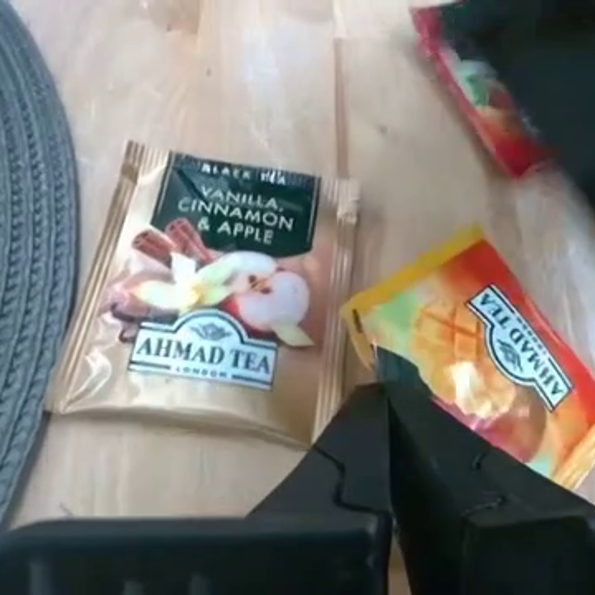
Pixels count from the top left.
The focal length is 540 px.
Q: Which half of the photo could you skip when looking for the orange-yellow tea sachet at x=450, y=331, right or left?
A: left
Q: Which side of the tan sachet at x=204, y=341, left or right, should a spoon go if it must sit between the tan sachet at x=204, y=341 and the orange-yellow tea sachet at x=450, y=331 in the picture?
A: right
